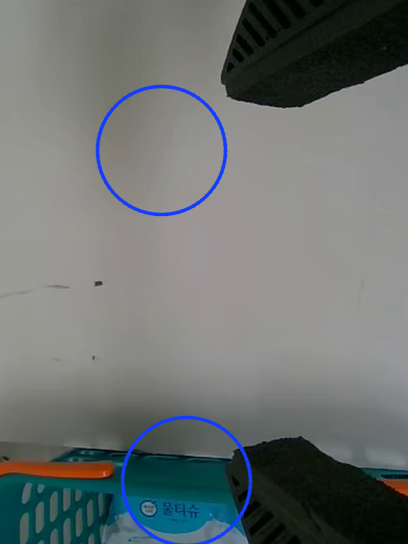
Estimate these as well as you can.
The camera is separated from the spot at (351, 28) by 7 centimetres.
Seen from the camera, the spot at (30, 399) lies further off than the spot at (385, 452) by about 6 centimetres.
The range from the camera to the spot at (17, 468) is 31 centimetres.
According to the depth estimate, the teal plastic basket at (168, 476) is 30 centimetres from the camera.
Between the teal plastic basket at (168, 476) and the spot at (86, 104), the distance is 28 centimetres.
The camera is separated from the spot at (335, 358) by 32 centimetres.
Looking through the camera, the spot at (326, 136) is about 32 centimetres away.
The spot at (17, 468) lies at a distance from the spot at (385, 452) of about 24 centimetres.
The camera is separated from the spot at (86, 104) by 36 centimetres.
